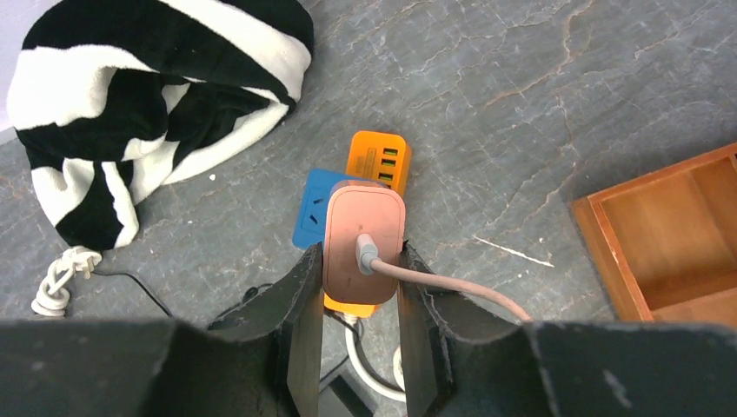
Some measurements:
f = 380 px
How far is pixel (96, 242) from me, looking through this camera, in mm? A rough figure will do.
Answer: roughly 411 millimetres
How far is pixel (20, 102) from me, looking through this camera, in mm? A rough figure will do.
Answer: roughly 310 millimetres
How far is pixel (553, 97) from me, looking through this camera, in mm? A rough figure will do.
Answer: roughly 319 millimetres
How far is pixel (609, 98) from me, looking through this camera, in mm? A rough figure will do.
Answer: roughly 308 millimetres
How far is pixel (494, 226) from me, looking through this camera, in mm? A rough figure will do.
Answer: roughly 325 millimetres
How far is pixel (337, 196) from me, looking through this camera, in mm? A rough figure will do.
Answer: roughly 129 millimetres
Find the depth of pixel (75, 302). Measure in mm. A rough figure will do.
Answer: roughly 439 millimetres
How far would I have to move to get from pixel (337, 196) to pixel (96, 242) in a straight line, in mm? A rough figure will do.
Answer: roughly 405 millimetres
